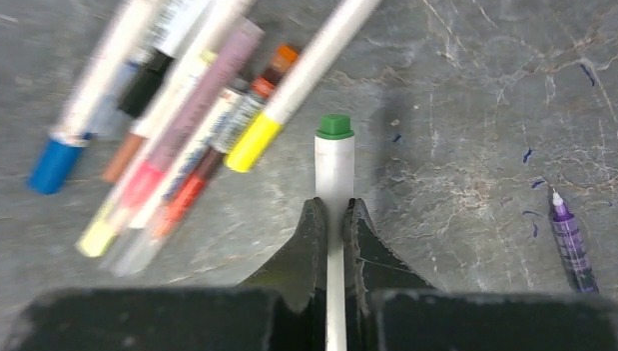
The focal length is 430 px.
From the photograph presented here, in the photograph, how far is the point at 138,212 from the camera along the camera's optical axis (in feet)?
0.71

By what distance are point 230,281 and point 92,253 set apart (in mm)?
71

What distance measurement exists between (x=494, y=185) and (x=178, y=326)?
0.18m

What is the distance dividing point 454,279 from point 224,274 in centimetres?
11.5

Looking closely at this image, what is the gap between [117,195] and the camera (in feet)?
0.72

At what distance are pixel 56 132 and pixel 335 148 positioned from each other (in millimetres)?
161

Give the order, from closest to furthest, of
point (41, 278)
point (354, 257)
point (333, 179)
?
1. point (354, 257)
2. point (333, 179)
3. point (41, 278)

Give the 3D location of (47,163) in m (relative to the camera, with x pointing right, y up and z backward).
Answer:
(-0.130, 0.006, -0.225)

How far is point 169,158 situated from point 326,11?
0.10 meters

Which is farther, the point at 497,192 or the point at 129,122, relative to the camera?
the point at 129,122

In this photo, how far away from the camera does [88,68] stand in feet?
0.72

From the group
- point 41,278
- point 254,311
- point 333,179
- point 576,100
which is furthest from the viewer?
point 41,278

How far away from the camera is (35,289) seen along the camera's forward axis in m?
0.26

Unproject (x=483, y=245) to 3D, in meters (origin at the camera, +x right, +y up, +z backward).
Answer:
(0.081, -0.032, -0.195)

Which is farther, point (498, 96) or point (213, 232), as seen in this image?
point (213, 232)

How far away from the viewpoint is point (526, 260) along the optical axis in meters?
0.19

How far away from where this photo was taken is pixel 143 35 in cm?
20.6

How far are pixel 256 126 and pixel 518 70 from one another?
120mm

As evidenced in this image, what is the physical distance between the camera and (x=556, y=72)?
17.7cm

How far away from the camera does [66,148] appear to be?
222mm

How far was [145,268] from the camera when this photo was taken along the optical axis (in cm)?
23.5

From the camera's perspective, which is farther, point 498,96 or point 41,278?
point 41,278

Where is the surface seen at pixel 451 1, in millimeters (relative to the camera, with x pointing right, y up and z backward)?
(63, 76, -182)
